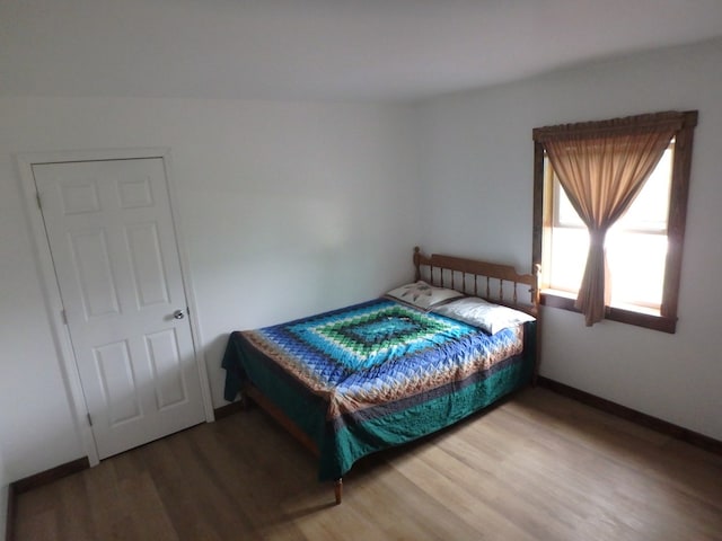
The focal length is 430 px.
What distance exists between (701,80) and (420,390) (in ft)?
7.81

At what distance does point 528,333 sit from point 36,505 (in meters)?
3.47

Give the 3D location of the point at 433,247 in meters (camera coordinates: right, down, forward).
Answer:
(0.73, -0.23, 4.33)

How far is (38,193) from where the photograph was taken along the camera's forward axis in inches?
102

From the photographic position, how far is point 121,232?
9.45 feet

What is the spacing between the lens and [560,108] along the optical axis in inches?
120

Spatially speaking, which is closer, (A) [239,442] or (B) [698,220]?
(B) [698,220]

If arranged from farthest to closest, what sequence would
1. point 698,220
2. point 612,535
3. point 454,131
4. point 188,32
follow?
point 454,131 → point 698,220 → point 612,535 → point 188,32

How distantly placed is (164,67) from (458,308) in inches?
103

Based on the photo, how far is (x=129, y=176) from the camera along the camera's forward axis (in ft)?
9.42

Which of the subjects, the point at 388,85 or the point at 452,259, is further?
the point at 452,259

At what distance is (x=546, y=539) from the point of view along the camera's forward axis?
2.11 m

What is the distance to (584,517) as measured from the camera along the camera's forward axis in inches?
87.7

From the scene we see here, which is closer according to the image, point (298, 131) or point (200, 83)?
point (200, 83)

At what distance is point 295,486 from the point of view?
2590 millimetres

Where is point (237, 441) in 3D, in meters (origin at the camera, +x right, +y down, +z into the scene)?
(-0.89, 1.23, 3.09)

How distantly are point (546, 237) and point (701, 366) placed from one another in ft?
4.18

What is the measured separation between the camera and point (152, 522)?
241cm

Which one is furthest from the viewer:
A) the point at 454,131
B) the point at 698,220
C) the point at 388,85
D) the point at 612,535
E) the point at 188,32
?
the point at 454,131

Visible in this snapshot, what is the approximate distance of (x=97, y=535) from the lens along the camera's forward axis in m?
2.34

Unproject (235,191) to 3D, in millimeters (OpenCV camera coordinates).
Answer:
(-959, -606, 3291)

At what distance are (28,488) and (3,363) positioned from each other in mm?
825

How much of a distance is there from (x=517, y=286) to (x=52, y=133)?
3428 millimetres
